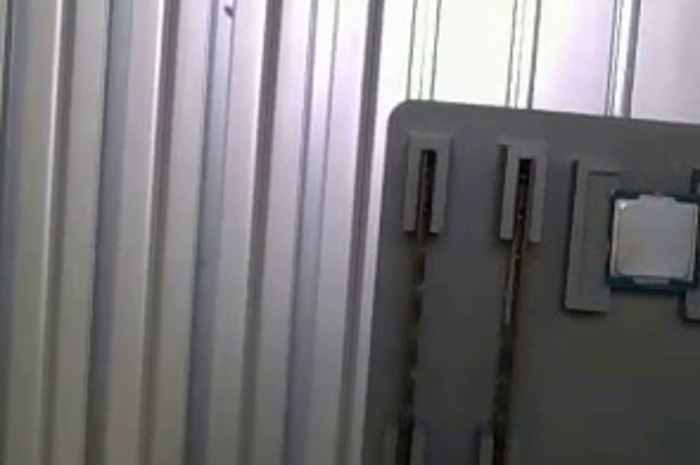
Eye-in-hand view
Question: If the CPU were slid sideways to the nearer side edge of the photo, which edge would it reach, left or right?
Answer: right

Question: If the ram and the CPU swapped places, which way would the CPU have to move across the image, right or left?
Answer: left

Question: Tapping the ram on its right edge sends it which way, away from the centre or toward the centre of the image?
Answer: toward the centre

